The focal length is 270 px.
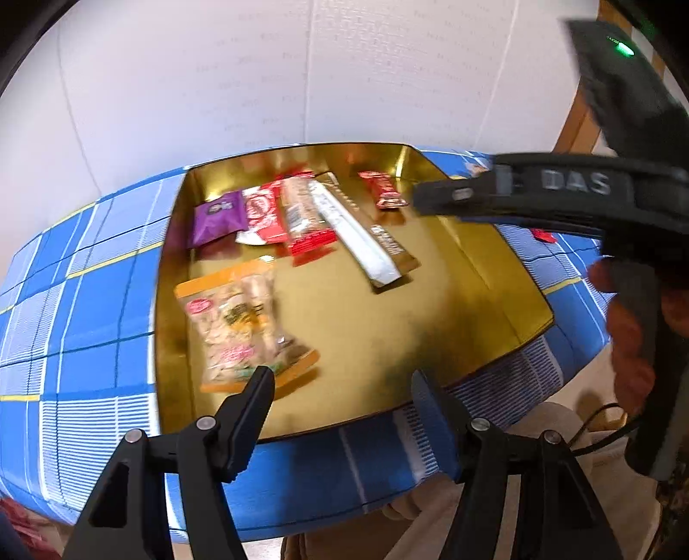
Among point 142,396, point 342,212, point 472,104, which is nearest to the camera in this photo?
point 142,396

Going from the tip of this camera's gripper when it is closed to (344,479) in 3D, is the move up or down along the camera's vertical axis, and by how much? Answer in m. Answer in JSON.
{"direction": "down", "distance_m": 0.077}

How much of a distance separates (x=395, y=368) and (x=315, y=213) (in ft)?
0.503

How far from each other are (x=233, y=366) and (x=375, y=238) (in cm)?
15.7

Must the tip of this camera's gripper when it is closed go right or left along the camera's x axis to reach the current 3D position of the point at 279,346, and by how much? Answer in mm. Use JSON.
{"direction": "left", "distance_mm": 40}

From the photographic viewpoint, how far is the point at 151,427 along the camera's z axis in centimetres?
13.7

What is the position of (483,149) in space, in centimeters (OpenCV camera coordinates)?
(34.1, -36.5, 50.1)

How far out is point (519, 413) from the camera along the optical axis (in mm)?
166

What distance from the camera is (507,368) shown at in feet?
0.615

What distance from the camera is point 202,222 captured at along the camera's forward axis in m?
0.218

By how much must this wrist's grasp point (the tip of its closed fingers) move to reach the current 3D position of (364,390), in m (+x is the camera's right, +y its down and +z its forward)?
(0.015, 0.027, 0.043)

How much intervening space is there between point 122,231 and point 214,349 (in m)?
0.246

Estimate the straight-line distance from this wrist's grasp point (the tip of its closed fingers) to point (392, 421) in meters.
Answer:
0.065

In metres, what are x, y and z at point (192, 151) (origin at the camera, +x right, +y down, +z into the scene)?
(-0.244, -0.241, 0.329)

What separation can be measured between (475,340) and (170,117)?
19.30 inches

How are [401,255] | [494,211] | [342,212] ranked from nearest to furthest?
1. [494,211]
2. [401,255]
3. [342,212]

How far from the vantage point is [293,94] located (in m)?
0.315

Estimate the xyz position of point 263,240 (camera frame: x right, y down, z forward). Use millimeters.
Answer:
(-72, -54, 229)

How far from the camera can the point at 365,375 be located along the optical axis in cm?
18.0

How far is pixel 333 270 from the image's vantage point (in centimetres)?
22.9

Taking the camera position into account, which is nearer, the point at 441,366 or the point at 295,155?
the point at 441,366

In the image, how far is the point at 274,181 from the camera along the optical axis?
0.286 m

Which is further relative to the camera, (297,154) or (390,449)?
(297,154)

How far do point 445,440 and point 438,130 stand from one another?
559 millimetres

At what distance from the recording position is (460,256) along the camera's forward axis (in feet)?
0.836

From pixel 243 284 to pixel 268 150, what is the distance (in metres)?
0.172
